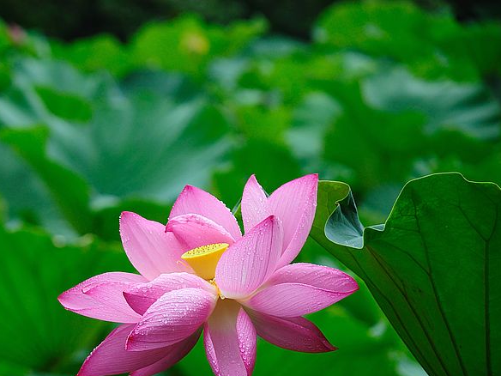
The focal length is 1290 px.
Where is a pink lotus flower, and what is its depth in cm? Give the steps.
Pixel: (213, 285)
Edges: (76, 375), (336, 269)
Size in the image = sqrt((336 - 76)**2 + (375 - 269)**2) = 281 px
True size ~ 18.1 cm
Distance = focal length * true size / size in the image = 1290 * 18.1 / 281 = 83.1 cm
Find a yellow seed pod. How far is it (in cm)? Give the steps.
Pixel: (205, 258)
Edges: (191, 266), (227, 245)
Size in the image = sqrt((227 - 191)**2 + (266 - 245)**2) = 42 px
True size ~ 2.7 cm
Distance = focal length * true size / size in the image = 1290 * 2.7 / 42 = 82.9 cm
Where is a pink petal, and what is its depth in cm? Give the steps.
Pixel: (301, 290)
Edges: (244, 303), (353, 280)
Size in the image = sqrt((353 - 244)**2 + (303 - 280)**2) = 111 px
True size ~ 7.1 cm
Distance = focal length * true size / size in the image = 1290 * 7.1 / 111 = 82.5 cm
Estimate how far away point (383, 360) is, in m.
1.666
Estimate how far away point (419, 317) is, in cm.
89.0
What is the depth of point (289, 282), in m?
0.822
